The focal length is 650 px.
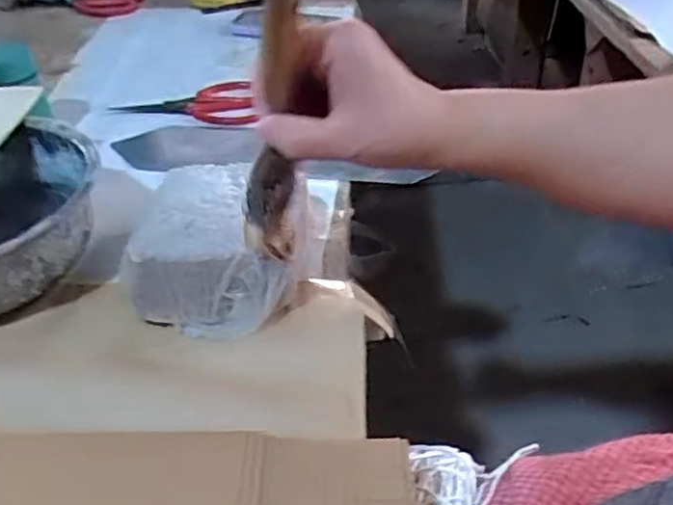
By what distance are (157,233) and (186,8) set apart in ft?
2.589

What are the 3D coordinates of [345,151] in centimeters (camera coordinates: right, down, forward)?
(0.5, -5.2, 34.8)

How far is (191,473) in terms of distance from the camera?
0.350m

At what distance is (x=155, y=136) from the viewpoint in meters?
0.730

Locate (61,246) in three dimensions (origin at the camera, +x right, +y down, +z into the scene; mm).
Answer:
(-201, -4, 485)

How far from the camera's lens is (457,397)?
1.340 m

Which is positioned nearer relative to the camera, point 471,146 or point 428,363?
point 471,146

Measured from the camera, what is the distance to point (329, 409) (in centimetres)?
40.4

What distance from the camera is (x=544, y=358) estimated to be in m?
1.373

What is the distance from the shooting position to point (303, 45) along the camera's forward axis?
1.072 ft

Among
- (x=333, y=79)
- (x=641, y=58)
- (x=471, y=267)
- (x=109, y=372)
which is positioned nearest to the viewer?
(x=333, y=79)

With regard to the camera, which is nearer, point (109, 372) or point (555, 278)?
point (109, 372)

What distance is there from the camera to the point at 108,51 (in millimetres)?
970

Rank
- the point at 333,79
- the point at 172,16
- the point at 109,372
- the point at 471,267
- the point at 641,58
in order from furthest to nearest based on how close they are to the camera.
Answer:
the point at 471,267
the point at 641,58
the point at 172,16
the point at 109,372
the point at 333,79

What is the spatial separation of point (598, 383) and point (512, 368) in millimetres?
188

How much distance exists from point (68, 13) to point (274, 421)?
965 mm

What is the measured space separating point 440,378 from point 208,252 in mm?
1010

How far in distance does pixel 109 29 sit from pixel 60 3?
16.7 centimetres

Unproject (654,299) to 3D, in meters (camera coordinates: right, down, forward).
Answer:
(0.694, 0.103, 1.403)

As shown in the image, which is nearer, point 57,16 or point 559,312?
point 57,16

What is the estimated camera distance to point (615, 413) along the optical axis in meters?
1.180

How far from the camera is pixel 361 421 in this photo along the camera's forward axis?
396 mm
